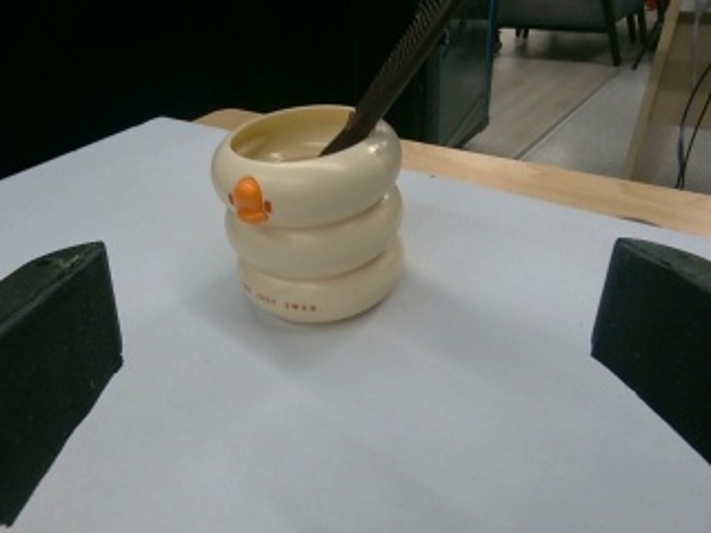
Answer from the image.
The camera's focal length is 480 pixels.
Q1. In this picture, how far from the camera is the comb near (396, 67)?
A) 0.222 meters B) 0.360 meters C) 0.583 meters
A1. A

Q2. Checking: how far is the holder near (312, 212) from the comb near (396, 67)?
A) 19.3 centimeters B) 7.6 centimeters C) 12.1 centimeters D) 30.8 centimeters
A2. B

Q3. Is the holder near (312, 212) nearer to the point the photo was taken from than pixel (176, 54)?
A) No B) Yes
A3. B

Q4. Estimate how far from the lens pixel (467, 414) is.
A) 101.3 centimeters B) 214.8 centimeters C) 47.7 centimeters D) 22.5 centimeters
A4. D

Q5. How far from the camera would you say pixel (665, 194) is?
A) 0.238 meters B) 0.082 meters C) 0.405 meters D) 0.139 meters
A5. C

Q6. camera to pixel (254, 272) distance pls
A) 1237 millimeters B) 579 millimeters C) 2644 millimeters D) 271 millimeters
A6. D

